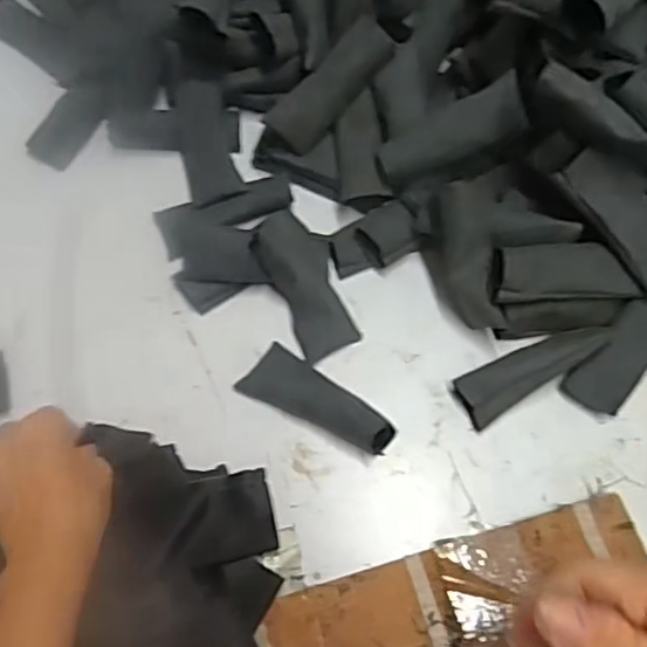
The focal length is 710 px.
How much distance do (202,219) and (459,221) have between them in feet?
0.632

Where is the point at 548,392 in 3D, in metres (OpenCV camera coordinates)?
(0.152, 0.047, 0.475)

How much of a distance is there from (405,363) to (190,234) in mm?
187

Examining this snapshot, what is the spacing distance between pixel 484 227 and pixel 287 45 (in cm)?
22.0

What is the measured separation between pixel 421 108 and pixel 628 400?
9.82 inches

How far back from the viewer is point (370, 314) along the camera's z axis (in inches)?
20.14

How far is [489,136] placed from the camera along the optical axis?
0.504 metres

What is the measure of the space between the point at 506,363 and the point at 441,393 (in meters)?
0.048

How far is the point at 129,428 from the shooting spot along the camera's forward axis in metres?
0.474

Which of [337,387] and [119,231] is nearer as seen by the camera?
[337,387]

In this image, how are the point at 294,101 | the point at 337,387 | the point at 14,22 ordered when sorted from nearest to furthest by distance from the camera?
1. the point at 337,387
2. the point at 294,101
3. the point at 14,22

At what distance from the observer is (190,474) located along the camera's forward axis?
449 mm

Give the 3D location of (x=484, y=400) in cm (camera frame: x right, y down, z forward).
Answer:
(10.4, 5.0, 45.5)

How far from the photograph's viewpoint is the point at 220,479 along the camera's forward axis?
44.5cm

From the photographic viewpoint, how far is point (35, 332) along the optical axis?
0.520 metres

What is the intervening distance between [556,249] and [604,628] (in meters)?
0.263

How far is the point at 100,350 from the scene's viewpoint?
20.05 inches

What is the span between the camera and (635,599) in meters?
0.253

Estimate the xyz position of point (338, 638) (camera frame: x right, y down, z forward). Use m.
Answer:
(0.009, 0.181, 0.398)

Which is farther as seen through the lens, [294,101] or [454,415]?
[294,101]

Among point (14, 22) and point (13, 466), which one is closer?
point (13, 466)

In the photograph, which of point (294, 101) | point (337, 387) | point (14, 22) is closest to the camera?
point (337, 387)

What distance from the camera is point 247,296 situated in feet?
1.721
